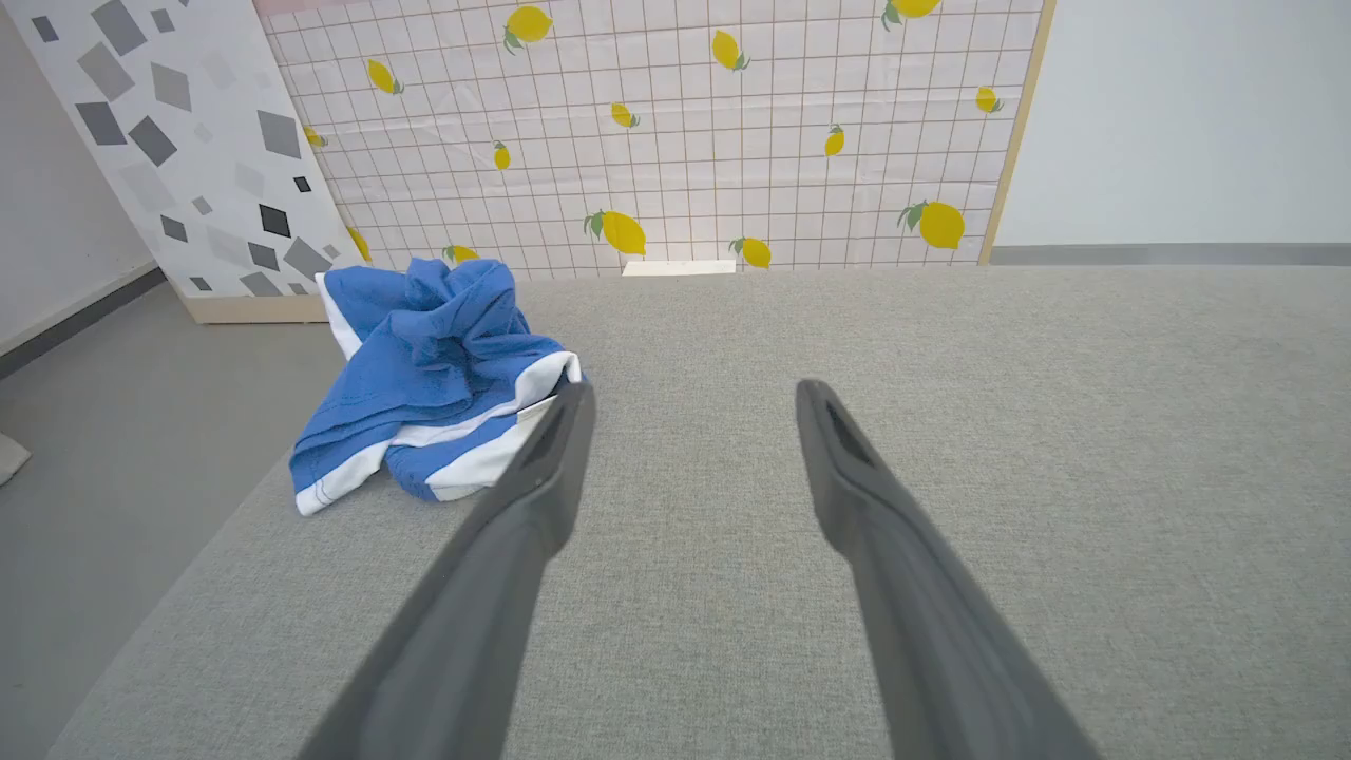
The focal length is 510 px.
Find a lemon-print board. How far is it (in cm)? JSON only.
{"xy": [570, 138], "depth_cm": 89.7}
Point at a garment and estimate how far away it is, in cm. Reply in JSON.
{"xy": [434, 404], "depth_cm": 30.8}
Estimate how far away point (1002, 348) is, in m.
0.350
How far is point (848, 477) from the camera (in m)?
0.082
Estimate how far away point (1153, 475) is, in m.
0.257
